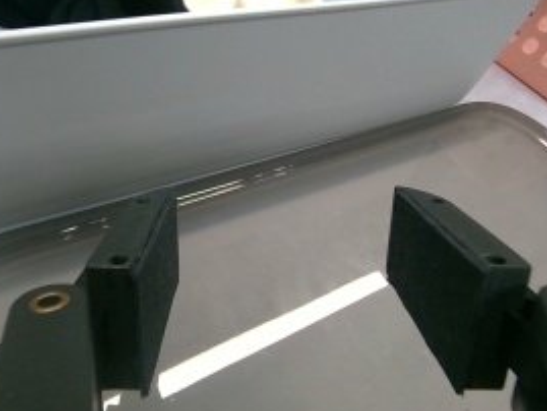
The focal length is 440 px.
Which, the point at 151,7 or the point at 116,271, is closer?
the point at 116,271

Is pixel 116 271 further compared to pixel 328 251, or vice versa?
pixel 328 251

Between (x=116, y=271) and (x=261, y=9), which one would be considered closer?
(x=116, y=271)

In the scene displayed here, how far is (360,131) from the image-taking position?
0.718 feet

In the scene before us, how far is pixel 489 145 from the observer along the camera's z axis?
244 mm

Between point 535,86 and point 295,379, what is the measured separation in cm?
26.1

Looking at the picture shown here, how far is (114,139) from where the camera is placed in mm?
135

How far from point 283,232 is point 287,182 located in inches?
1.08

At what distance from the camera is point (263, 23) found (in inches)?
5.10

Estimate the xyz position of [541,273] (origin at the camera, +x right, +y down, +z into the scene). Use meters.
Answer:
(0.111, 0.028, 0.193)

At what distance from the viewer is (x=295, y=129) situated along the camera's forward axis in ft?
0.610

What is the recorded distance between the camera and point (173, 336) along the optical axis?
136 mm

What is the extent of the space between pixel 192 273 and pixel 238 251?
0.020 m

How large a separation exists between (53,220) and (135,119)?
0.162 ft

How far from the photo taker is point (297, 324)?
150mm

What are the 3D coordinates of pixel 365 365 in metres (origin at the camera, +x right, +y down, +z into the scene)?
(0.029, 0.052, 0.146)

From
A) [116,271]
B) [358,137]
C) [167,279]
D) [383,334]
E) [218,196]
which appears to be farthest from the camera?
[358,137]

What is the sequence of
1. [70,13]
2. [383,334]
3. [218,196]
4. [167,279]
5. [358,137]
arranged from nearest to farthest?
[167,279] < [70,13] < [383,334] < [218,196] < [358,137]

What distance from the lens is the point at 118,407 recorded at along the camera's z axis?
0.120m

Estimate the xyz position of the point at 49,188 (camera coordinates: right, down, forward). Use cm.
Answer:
(-7.3, -0.6, 13.8)

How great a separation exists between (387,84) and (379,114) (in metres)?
0.020

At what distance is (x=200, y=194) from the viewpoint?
174 mm

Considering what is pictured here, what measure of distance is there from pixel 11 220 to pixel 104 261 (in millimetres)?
94
